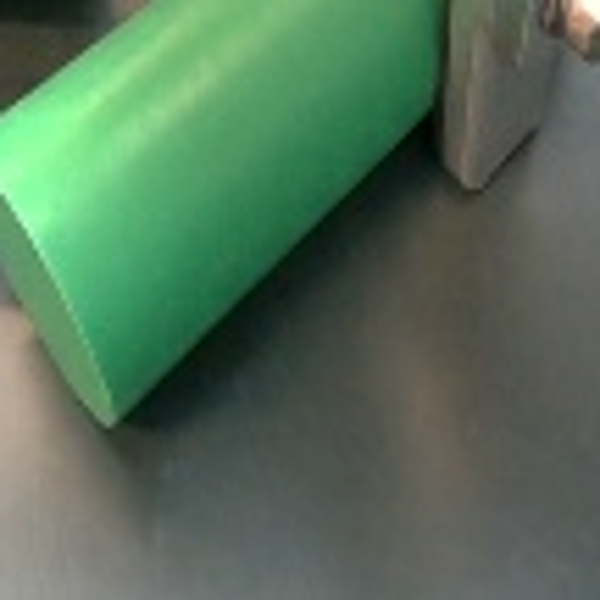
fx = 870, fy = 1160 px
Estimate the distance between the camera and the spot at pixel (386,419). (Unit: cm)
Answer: 12 centimeters
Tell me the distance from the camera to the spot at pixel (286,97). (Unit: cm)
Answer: 12 centimeters
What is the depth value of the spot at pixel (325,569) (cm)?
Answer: 11 centimeters
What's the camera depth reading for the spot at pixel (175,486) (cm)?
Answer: 12 centimeters
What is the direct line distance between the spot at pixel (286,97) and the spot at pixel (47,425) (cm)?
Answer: 5 centimeters
